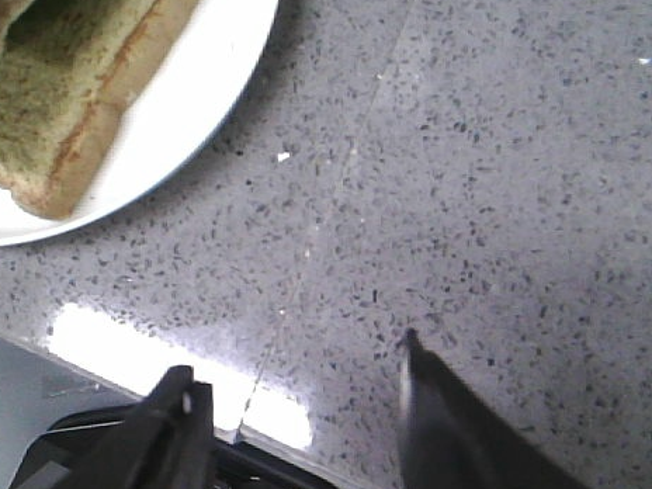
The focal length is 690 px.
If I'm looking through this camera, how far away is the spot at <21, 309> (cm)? ~22.2 cm
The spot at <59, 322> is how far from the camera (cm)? ~21.9 cm
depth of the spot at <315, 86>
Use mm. ~224 mm
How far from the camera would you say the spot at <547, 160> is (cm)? ~21.1 cm
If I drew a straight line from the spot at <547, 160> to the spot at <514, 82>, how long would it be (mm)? ~27 mm
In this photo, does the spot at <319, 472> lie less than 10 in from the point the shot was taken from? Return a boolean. true
